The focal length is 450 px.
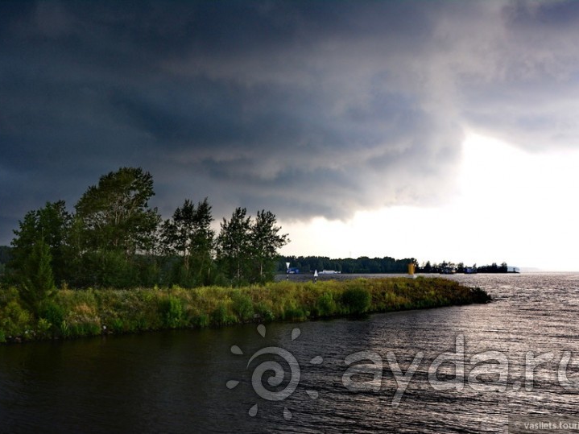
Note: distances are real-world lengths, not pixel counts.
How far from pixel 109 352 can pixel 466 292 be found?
65.6 metres

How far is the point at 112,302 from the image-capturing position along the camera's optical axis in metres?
38.9

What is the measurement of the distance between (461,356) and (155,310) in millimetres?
25406

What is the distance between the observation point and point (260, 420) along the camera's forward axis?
52.5 ft

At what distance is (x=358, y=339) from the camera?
34212 mm

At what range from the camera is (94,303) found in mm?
37596

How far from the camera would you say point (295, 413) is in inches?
661

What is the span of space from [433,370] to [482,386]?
3382 millimetres

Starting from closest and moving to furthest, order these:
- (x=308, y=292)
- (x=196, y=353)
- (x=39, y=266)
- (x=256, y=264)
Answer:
1. (x=196, y=353)
2. (x=39, y=266)
3. (x=308, y=292)
4. (x=256, y=264)

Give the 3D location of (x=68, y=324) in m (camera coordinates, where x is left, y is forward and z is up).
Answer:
(16.67, 33.72, -8.08)

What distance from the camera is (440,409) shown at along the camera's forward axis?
57.1 feet

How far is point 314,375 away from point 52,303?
73.0ft

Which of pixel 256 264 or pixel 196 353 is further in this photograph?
pixel 256 264

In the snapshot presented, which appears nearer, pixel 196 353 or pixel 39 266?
pixel 196 353

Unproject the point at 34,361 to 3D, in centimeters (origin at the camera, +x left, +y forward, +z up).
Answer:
(1416, 2483, -805)

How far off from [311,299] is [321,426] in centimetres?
3862

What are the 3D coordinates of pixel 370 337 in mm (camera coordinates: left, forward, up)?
(-6283, 35093, -9446)

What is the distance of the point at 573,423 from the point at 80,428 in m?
17.0

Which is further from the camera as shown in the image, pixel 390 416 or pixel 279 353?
pixel 279 353

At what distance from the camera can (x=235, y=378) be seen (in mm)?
21810

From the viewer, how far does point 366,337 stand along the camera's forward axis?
3506 cm

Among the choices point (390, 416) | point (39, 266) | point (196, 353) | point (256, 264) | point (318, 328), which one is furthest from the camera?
point (256, 264)

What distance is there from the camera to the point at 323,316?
169 feet
